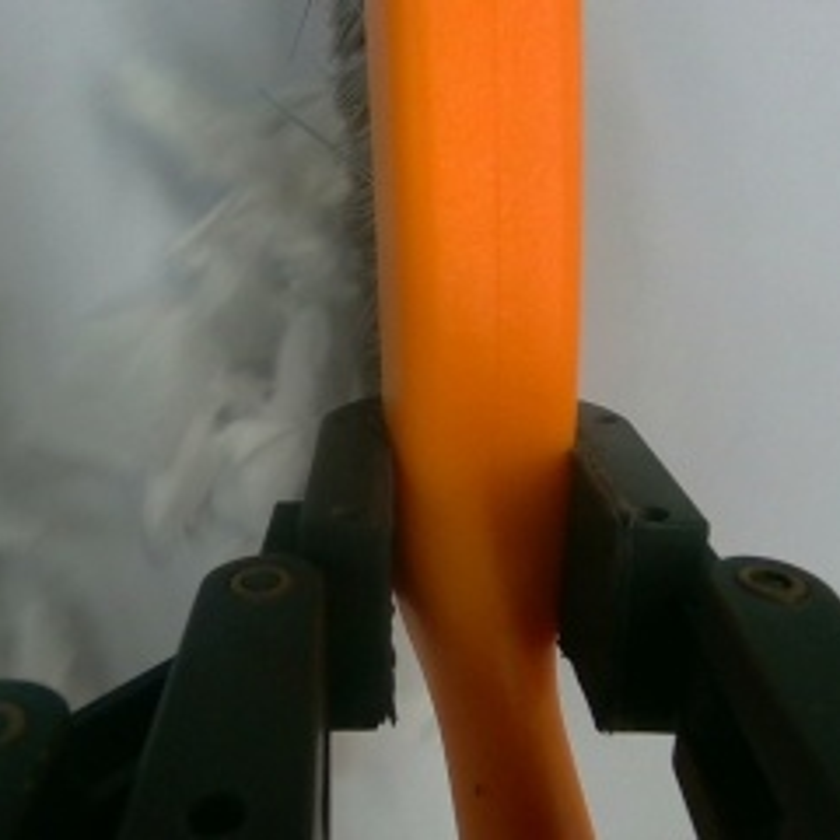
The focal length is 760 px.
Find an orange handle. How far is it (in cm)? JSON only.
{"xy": [470, 61], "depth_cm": 7.9}
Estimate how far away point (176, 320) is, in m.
0.148
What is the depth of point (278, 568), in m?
0.073
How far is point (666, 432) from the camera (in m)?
0.175
